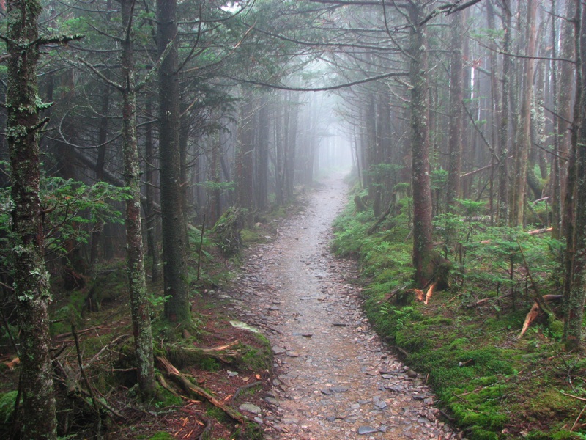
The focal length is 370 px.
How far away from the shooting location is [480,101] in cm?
2217

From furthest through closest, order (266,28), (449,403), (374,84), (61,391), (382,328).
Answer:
(374,84) → (266,28) → (382,328) → (449,403) → (61,391)

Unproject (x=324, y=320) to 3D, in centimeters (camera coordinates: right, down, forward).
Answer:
(70, 227, 845)

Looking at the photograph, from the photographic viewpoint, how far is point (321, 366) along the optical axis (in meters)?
6.54

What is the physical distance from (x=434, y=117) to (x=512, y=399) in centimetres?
1331

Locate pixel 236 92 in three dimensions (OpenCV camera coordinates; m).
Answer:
(-3.45, -7.88, 23.08)

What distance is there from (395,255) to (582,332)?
568cm

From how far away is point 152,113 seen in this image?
9781 mm

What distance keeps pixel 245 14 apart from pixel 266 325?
695 centimetres

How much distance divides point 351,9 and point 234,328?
11.4 m

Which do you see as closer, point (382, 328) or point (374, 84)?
point (382, 328)

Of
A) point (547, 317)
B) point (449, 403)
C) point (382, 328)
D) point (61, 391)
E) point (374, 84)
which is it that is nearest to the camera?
point (61, 391)

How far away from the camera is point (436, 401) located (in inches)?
203

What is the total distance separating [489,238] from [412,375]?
2.96m

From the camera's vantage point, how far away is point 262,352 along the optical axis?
644 centimetres

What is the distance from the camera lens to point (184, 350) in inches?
226

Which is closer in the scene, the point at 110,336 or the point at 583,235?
the point at 583,235

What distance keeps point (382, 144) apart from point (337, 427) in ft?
53.8

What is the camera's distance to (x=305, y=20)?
32.7 ft

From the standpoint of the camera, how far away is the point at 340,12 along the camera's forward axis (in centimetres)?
1505

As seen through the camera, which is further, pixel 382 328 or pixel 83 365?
pixel 382 328

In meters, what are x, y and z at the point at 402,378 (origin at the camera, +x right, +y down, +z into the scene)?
(1.74, 2.50, 5.94)

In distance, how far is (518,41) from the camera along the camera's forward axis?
44.6ft
